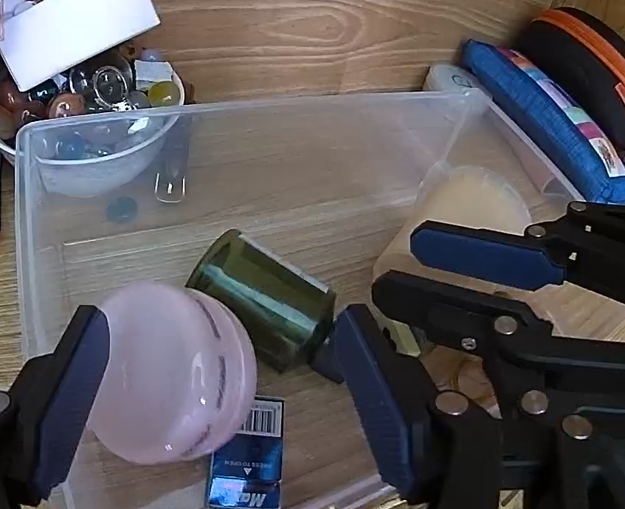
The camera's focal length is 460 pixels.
How much distance separates the camera from the spot at (456, 276) (centimetres)? Round it. Return JSON.
=> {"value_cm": 18}
How far is the spot at (413, 463) from me, looking through this camera (centimetres)? Round it. Return JSON.
=> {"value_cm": 7}
Which is closer to the camera if you compare the spot at (540, 254) and the spot at (364, 395)? Return JSON.
=> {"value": "spot at (364, 395)"}
Where along the depth axis is the spot at (37, 366), counting from the camera (centimetres)? Round it. Return JSON.
=> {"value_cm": 8}
Tell me which of the spot at (333, 34) and the spot at (245, 219) is more distant from the lens. Return JSON.
=> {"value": "spot at (333, 34)"}
How far do you reckon the spot at (37, 366) is from the spot at (333, 34) (centimetres)? Round it. Return JSON.
=> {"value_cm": 31}
